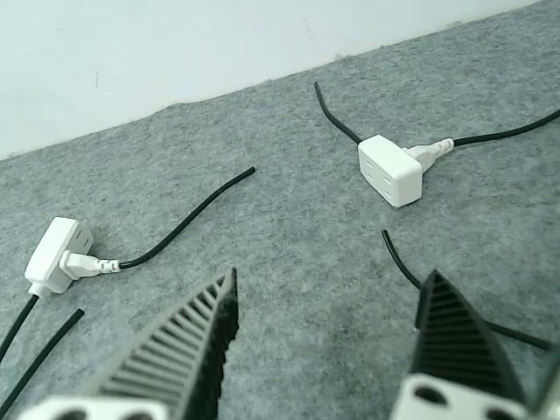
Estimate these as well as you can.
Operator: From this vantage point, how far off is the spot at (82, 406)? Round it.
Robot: 3 inches.
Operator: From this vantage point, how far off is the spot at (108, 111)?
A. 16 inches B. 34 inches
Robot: A.
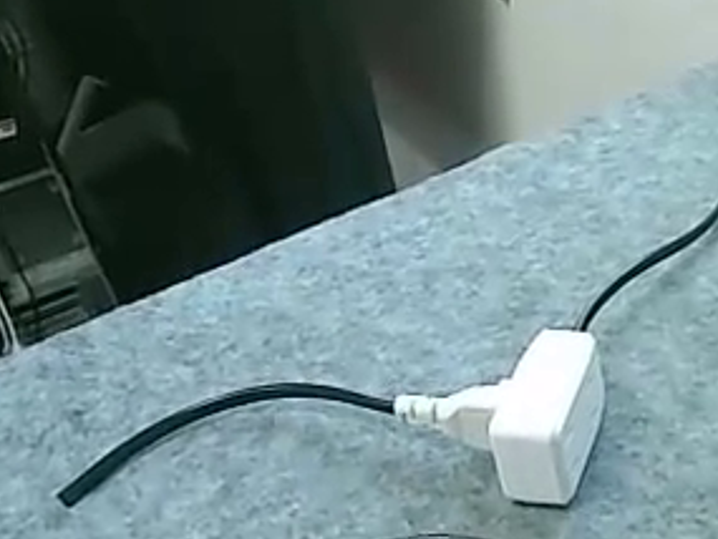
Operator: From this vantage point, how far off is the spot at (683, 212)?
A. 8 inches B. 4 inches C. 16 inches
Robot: C.
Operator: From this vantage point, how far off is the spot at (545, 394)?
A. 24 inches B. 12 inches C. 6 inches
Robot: B.
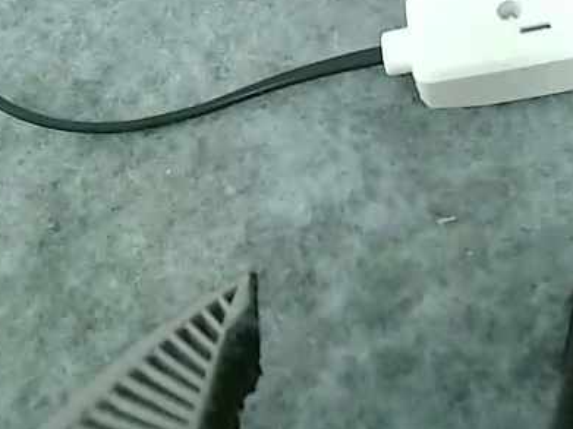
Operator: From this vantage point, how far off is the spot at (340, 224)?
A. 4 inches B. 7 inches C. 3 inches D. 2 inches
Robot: B.
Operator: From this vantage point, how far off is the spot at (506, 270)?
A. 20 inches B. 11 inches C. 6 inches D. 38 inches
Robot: C.
